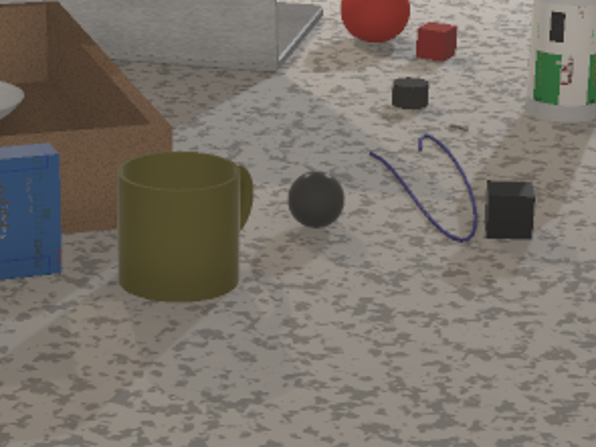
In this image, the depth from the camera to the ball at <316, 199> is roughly 144 centimetres.
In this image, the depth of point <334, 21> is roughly 204 centimetres.
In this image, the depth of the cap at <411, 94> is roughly 175 centimetres.
